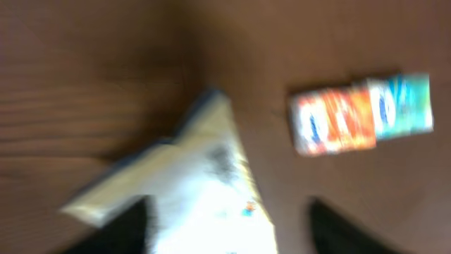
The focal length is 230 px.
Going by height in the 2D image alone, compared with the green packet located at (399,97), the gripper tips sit lower.
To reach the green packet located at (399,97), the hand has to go right.
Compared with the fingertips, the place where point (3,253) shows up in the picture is lower.
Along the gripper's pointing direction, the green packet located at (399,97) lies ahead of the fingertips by 14.7 centimetres.
